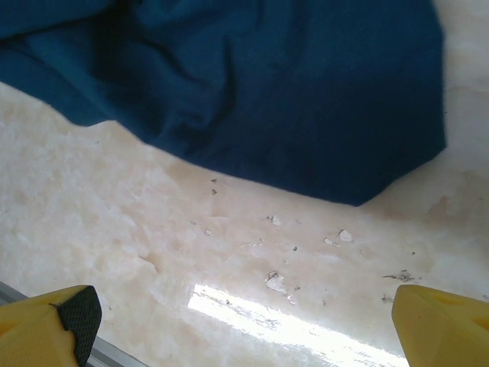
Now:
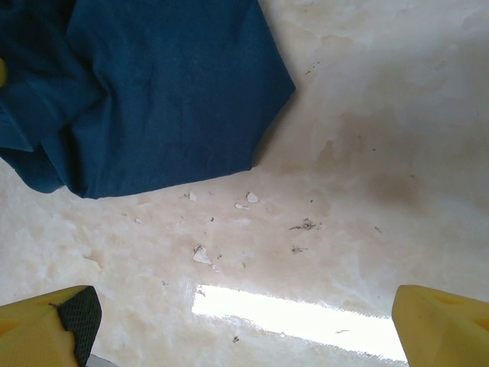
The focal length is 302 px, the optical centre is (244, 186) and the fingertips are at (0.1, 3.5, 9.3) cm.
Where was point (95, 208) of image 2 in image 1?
[160, 209]
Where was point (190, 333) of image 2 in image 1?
[249, 359]
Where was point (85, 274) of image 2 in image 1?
[138, 274]
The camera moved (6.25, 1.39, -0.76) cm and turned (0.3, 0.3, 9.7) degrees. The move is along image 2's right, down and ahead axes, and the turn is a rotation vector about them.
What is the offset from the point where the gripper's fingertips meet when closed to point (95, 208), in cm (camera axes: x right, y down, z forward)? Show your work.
Match in image 1: (160, 209)
Lens distortion: small
Without the rotation = (160, 209) rotated by (-0.3, -0.3, -9.7) degrees = (163, 225)
Shift in x = 163 - 95 = 68 px
Pixels from centre = 163 - 244 = -81 px
Depth = (focal length * move right - pixels from centre * move ahead) / shift = (302 * 6.25 - (-81) * (-0.76)) / 68 = (1887.5 - 61.56) / 68 = 1825.94 / 68 = 26.9 cm
Right of the camera: about -13.5 cm
Down from the camera: about 1.9 cm
From the fingertips = (right, down, depth) - fingertips = (-13.5, 1.9, 26.9) - (0.1, 3.5, 9.3) = (-13.6, -1.6, 17.6) cm
Between the fingers? no
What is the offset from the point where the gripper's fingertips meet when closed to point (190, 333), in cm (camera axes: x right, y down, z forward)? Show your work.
Match in image 1: (249, 359)
Lens distortion: small
Without the rotation = (249, 359) rotated by (-0.3, -0.3, -9.7) degrees = (277, 358)
Shift in x = 277 - 190 = 87 px
Pixels from centre = 277 - 244 = 33 px
Depth = (focal length * move right - pixels from centre * move ahead) / shift = (302 * 6.25 - 33 * (-0.76)) / 87 = (1887.5 - (-25.08)) / 87 = 1912.58 / 87 = 22.0 cm
Right of the camera = (x - centre x) * depth / focal length = (190 - 244) * 22.0 / 302 = -3.9 cm
Down from the camera = (y - centre y) * depth / focal length = (333 - 186) * 22.0 / 302 = 10.7 cm
From the fingertips = (right, down, depth) - fingertips = (-3.9, 10.7, 22.0) - (0.1, 3.5, 9.3) = (-4.0, 7.2, 12.7) cm
Between the fingers? no
